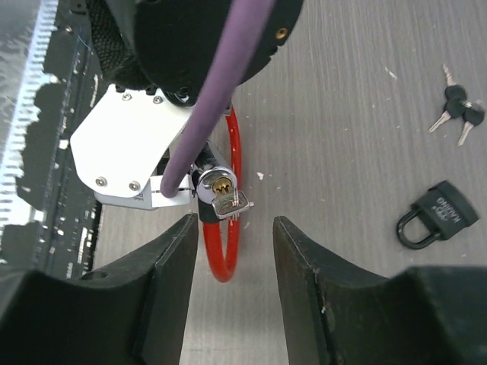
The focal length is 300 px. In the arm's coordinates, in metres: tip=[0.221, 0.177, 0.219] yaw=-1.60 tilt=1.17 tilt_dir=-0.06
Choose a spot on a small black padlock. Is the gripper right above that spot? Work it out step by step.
Small black padlock: at (444, 209)
Going straight down, the gripper lands at: (227, 251)
Offset right in the picture ≈ 0.248 m
Offset up in the picture ≈ 0.047 m
Picture right, in the arm's axes = (cos(yaw), sin(yaw)) = (cos(-1.60), sin(-1.60)) = (-0.029, -1.000)
Picture up, in the arm's axes = (-sin(yaw), cos(yaw)) = (1.000, -0.029)
Move = offset right · picture right + offset up · picture up = 0.248 · (-0.029, -1.000) + 0.047 · (1.000, -0.029) = (0.040, -0.249) m
Target = tip + move = (0.221, 0.177) + (0.040, -0.249) = (0.261, -0.072) m
Distance to move = √(0.040² + (-0.249)²) = 0.252 m
Lined up (within 0.02 m)? 0.252 ≥ 0.02, so no
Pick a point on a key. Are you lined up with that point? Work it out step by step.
Key: at (455, 108)
Going straight down, the gripper lands at: (227, 251)
Offset right in the picture ≈ 0.303 m
Offset up in the picture ≈ 0.189 m
Picture right, in the arm's axes = (cos(yaw), sin(yaw)) = (cos(-1.60), sin(-1.60)) = (-0.029, -1.000)
Picture up, in the arm's axes = (-sin(yaw), cos(yaw)) = (1.000, -0.029)
Move = offset right · picture right + offset up · picture up = 0.303 · (-0.029, -1.000) + 0.189 · (1.000, -0.029) = (0.180, -0.308) m
Target = tip + move = (0.221, 0.177) + (0.180, -0.308) = (0.401, -0.131) m
Distance to move = √(0.180² + (-0.308)²) = 0.357 m
Lined up (within 0.02 m)? 0.357 ≥ 0.02, so no
